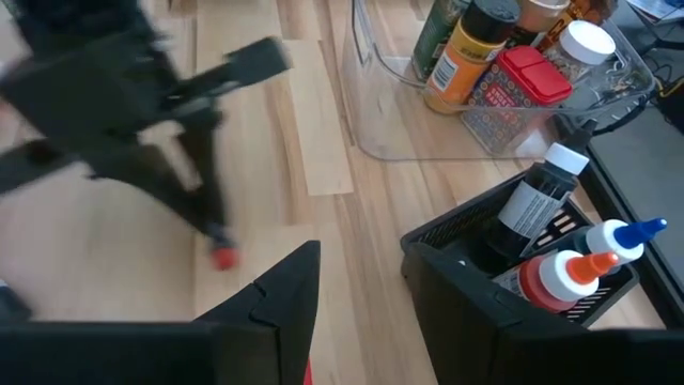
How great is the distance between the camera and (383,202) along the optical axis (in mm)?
312

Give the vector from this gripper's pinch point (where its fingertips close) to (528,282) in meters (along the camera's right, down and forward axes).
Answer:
(0.107, 0.037, 0.105)

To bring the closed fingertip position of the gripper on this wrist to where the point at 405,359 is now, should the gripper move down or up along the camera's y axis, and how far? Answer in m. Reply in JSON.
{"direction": "down", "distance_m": 0.101}

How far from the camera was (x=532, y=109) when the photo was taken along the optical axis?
302 mm

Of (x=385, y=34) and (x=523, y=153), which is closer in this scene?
(x=523, y=153)

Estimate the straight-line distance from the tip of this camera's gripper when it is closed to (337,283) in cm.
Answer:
16.8

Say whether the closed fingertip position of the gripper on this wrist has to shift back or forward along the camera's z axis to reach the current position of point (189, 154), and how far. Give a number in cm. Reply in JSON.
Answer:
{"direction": "forward", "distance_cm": 10.0}

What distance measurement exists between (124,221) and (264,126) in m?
0.143

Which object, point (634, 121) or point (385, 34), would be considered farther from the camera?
point (634, 121)

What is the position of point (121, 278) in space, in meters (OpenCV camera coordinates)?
(-0.154, 0.059, 0.243)

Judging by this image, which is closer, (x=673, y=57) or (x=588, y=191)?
(x=588, y=191)

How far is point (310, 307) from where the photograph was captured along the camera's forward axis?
0.284 feet

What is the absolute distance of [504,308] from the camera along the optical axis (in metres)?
0.064

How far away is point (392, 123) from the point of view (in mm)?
298

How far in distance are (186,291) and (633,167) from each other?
6.804 feet

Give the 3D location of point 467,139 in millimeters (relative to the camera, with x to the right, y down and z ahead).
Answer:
(122, -52, 328)

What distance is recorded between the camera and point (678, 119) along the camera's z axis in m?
1.828

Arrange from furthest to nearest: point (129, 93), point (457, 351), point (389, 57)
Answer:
point (389, 57), point (129, 93), point (457, 351)

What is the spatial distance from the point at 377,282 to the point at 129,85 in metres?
0.211

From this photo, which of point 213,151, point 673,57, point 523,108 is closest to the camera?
point 213,151

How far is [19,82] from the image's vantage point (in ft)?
0.426

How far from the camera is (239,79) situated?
19.2 cm

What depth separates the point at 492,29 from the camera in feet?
0.959

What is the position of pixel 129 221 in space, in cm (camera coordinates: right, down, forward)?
(-16.0, 2.1, 26.3)

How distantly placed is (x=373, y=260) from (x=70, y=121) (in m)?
0.215

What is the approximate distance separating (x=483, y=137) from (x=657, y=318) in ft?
0.720

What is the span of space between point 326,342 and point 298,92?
9.52 inches
